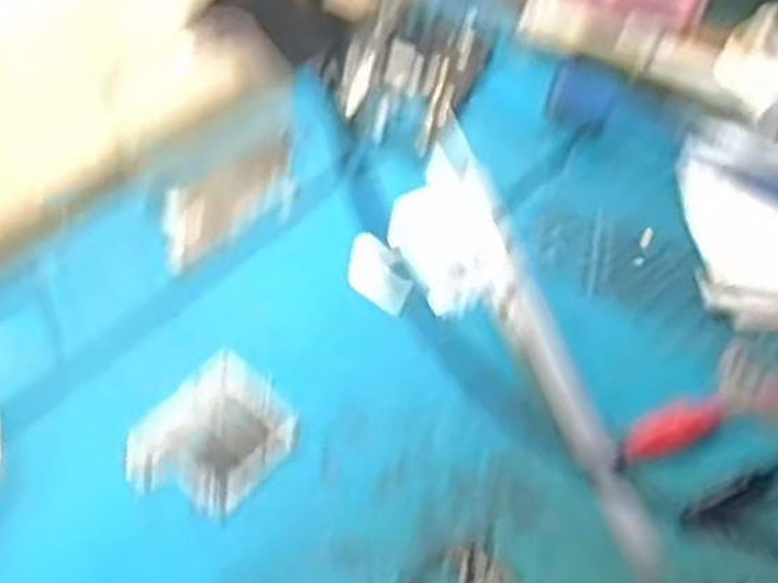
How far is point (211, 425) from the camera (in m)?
0.302
